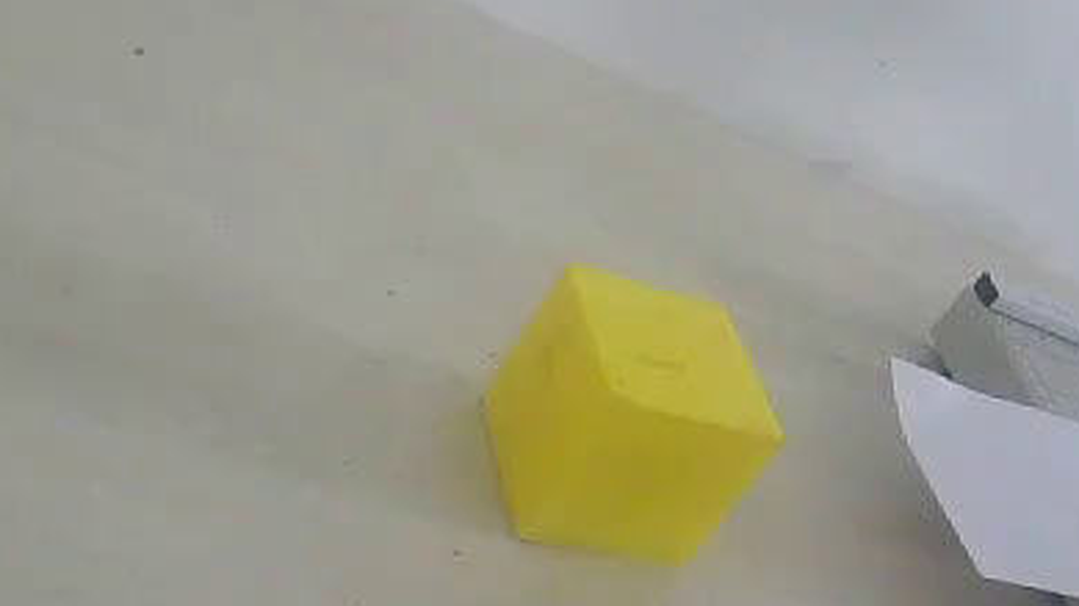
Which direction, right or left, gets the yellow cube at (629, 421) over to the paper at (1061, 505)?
right

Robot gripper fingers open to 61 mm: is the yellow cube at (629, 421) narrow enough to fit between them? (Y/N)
N

